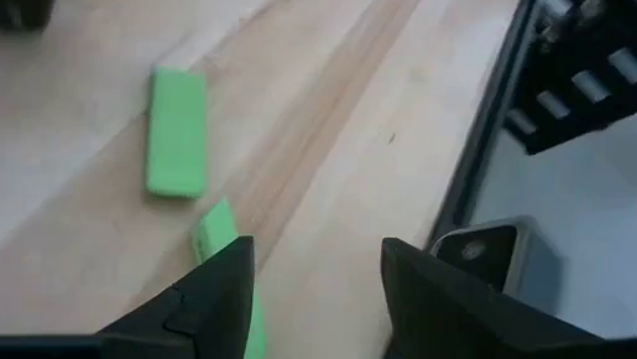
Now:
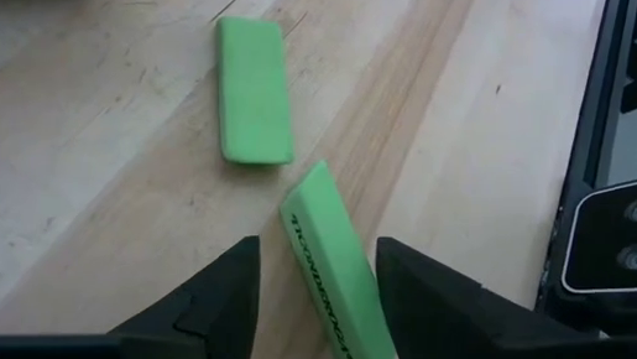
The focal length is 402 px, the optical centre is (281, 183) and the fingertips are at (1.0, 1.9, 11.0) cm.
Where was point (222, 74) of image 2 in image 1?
[150, 118]
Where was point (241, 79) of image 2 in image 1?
[166, 123]
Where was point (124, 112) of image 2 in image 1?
[61, 143]
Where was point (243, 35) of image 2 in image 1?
[172, 85]
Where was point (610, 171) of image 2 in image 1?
[476, 211]
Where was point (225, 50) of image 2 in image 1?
[155, 97]
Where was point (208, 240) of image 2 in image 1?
[126, 257]
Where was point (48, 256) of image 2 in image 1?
out of view
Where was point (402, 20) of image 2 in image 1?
[316, 75]
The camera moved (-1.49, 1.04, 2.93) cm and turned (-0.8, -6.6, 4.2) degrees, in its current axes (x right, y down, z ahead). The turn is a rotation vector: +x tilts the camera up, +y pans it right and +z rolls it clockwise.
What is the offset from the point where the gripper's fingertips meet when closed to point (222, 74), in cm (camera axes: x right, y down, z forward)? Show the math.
Match in image 1: (150, 118)
Lens distortion: small
Without the rotation = (150, 118) rotated by (0.8, 6.6, -4.2) degrees = (195, 122)
Shift in y = 122 - 74 = 48 px
Pixels from centre = 122 - 183 = -61 px
Depth = (focal length · move down - pixels from centre · move ahead) / shift = (402 · 1.04 - (-61) · 2.93) / 48 = (418.08 - (-178.73)) / 48 = 596.81 / 48 = 12.4 cm
Right of the camera = (x - centre x) · depth / focal length = (222 - 281) · 12.4 / 402 = -1.8 cm
Down from the camera = (y - centre y) · depth / focal length = (74 - 183) · 12.4 / 402 = -3.4 cm
From the fingertips = (right, down, depth) - fingertips = (-1.8, -3.4, 12.4) - (1.0, 1.9, 11.0) = (-2.8, -5.3, 1.4) cm
Between the fingers? no
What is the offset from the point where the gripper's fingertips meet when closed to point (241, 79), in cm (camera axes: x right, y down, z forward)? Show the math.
Match in image 1: (166, 123)
Lens distortion: small
Without the rotation = (166, 123) rotated by (0.8, 6.6, -4.2) degrees = (210, 126)
Shift in y = 126 - 79 = 47 px
Pixels from centre = 126 - 183 = -57 px
Depth = (focal length · move down - pixels from centre · move ahead) / shift = (402 · 1.04 - (-57) · 2.93) / 47 = (418.08 - (-167.01)) / 47 = 585.09 / 47 = 12.4 cm
Right of the camera = (x - centre x) · depth / focal length = (241 - 281) · 12.4 / 402 = -1.2 cm
Down from the camera = (y - centre y) · depth / focal length = (79 - 183) · 12.4 / 402 = -3.2 cm
From the fingertips = (right, down, depth) - fingertips = (-1.2, -3.2, 12.4) - (1.0, 1.9, 11.0) = (-2.2, -5.1, 1.4) cm
Between the fingers? no
